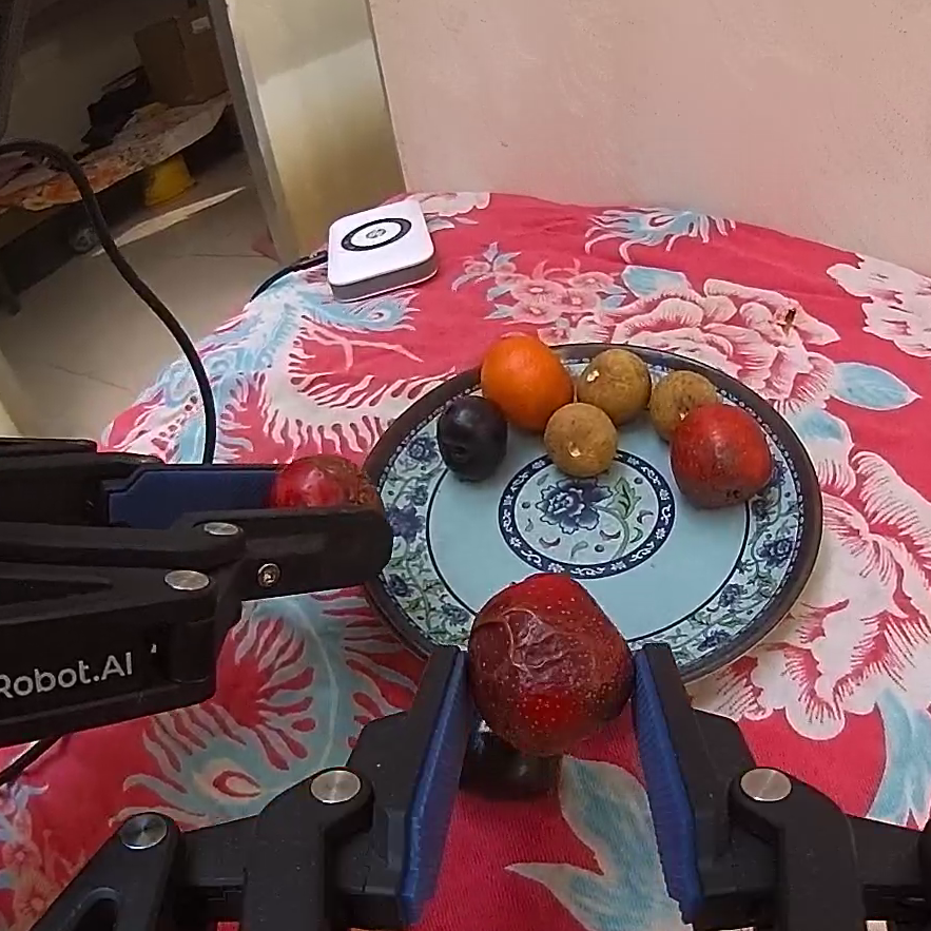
Ranking the orange at (x=527, y=380) and the wrinkled red fruit at (x=550, y=675) by distance from the camera, which comes out farther?
The orange.

Any idea how wide the wrinkled red fruit at (x=550, y=675) is? No need to be exact.
3cm.

Planning a pinch grasp on the dark fruit at (x=468, y=428): how wide is it? No need to be exact.
2cm.

how far is the orange at (x=527, y=380) from the wrinkled red fruit at (x=550, y=675) in real life
No need to be exact.
13cm.

